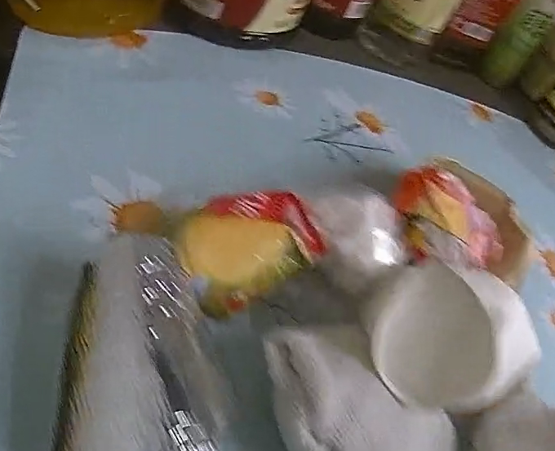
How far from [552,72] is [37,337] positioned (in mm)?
505

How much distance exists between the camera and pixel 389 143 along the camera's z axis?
34.6 centimetres

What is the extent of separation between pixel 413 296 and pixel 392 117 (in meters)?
0.218

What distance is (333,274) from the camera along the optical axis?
229 millimetres

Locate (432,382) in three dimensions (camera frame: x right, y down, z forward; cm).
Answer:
(5.9, 5.5, 17.5)

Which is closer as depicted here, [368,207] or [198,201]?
[368,207]

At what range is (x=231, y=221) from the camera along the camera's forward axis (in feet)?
0.709

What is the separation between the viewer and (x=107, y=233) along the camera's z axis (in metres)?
0.228

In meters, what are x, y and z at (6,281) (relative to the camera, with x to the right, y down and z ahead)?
(-0.117, 0.021, 0.196)

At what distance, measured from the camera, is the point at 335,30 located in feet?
1.302

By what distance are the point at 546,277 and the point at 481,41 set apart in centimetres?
22.9

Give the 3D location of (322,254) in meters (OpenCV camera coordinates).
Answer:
(0.020, 0.012, 0.228)

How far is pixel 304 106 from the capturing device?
33.5 centimetres

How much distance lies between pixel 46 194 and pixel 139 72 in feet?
0.368

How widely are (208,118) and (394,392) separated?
191mm

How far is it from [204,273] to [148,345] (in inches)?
2.38

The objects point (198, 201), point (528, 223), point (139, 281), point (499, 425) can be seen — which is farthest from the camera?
point (528, 223)

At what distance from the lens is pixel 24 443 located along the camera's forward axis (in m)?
0.162

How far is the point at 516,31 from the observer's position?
16.79 inches

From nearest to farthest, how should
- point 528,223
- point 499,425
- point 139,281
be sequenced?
1. point 139,281
2. point 499,425
3. point 528,223

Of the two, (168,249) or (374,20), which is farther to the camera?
(374,20)

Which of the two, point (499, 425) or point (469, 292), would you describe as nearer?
point (469, 292)

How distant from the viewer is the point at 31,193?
226 mm
